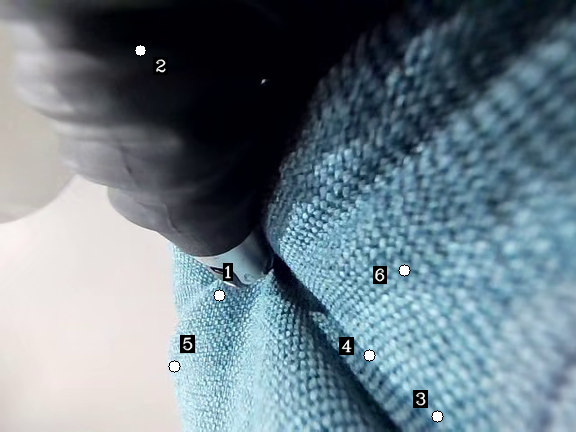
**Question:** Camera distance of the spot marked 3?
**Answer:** 0.047 m.

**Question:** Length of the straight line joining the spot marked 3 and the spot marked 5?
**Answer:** 0.097 m.

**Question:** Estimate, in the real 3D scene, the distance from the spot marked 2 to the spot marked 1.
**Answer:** 0.080 m.

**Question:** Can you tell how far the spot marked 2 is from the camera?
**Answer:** 0.042 m.

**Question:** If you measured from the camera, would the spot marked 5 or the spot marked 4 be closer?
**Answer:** The spot marked 4.

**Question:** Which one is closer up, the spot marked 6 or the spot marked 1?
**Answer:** The spot marked 6.

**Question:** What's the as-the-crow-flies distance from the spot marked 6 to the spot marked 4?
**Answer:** 0.020 m.

